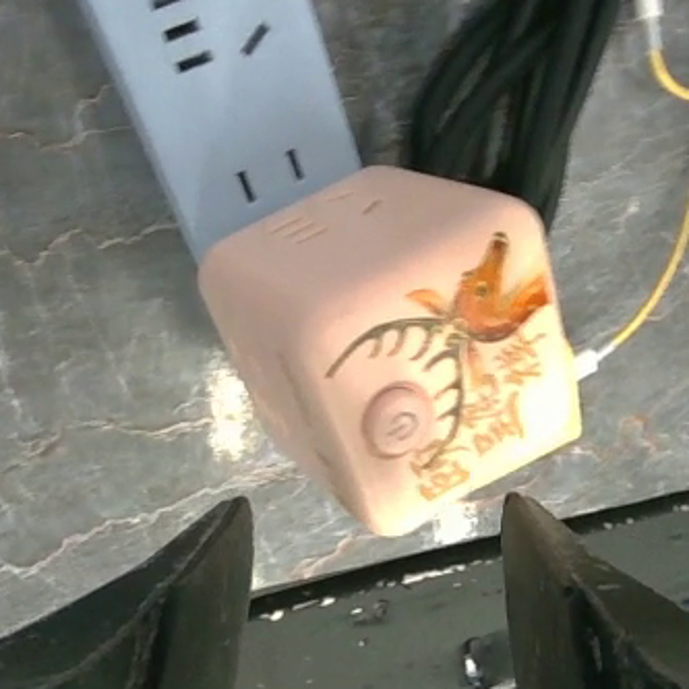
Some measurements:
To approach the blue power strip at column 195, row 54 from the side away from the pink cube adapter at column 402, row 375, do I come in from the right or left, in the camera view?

Left.

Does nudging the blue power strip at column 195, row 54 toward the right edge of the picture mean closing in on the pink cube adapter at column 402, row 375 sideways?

Yes.

